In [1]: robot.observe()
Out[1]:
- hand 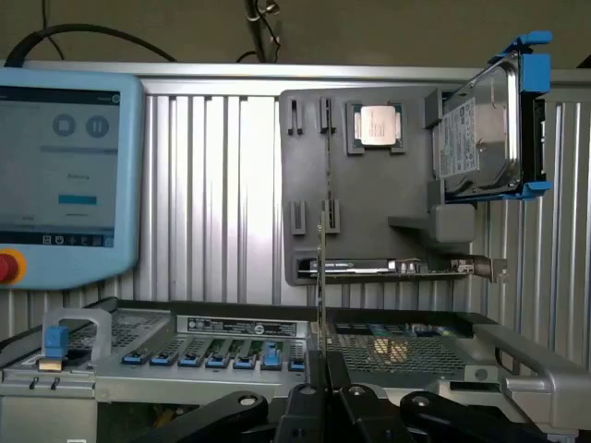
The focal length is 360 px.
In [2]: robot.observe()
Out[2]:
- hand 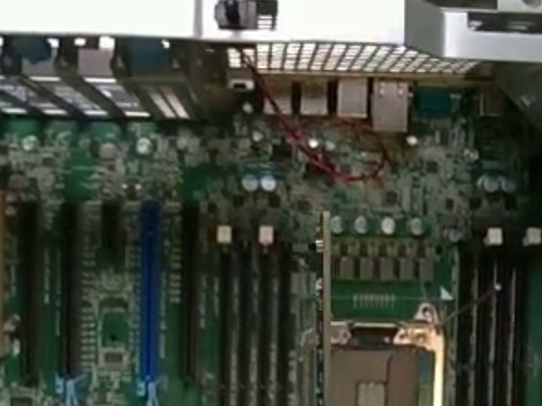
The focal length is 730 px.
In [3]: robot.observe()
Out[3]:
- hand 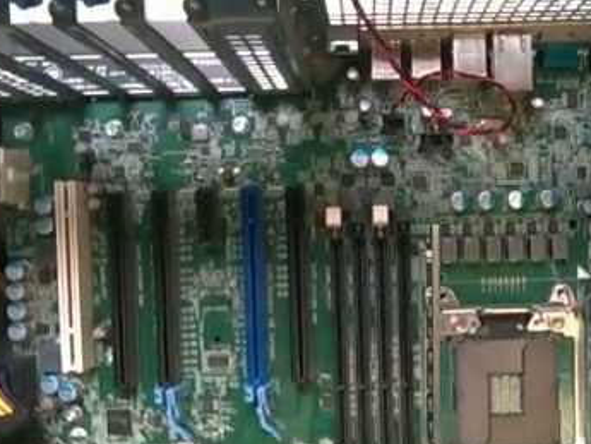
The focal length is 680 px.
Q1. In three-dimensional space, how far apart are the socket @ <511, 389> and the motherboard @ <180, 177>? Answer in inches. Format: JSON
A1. {"result_in": 7.3}

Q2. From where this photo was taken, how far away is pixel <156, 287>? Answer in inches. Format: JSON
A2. {"result_in": 12.7}

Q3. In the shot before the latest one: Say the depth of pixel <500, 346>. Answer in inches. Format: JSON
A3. {"result_in": 14.9}

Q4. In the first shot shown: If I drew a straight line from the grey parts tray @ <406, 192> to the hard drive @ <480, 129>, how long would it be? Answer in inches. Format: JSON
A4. {"result_in": 4.7}

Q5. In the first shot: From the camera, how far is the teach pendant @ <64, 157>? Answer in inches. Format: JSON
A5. {"result_in": 14.9}

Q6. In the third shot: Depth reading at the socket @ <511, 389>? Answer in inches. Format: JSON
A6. {"result_in": 12.1}

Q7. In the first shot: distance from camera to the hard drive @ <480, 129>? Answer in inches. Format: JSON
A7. {"result_in": 11.7}

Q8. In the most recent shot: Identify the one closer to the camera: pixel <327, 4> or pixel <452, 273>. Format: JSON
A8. {"result": "pixel <327, 4>"}

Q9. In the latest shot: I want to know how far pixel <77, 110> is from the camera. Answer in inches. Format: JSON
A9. {"result_in": 13.1}

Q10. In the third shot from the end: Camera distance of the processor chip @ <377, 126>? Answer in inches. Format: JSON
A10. {"result_in": 15.3}

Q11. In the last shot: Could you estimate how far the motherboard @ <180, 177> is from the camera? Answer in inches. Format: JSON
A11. {"result_in": 12.9}

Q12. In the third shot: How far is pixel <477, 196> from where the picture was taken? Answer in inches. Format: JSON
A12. {"result_in": 12.3}

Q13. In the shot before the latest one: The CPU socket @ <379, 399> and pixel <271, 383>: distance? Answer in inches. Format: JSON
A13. {"result_in": 2.3}

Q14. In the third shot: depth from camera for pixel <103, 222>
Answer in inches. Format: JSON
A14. {"result_in": 12.9}

